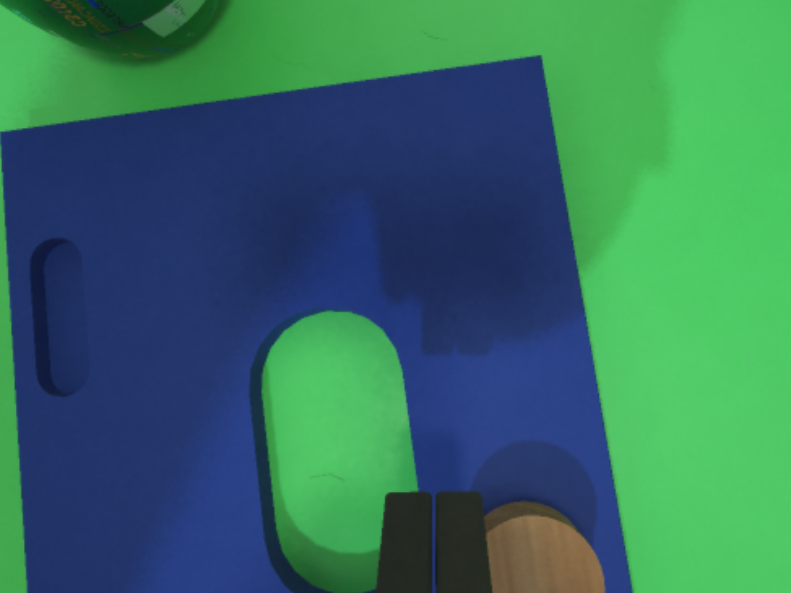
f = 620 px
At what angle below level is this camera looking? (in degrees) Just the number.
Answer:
82
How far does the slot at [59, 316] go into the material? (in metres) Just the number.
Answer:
0.007
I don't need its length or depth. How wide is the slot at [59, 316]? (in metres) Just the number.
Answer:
0.016
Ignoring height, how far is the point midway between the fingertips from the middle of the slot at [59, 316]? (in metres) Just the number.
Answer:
0.126
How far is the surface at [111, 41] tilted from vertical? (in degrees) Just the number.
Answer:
11
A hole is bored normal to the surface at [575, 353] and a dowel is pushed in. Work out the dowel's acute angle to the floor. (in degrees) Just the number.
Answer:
90
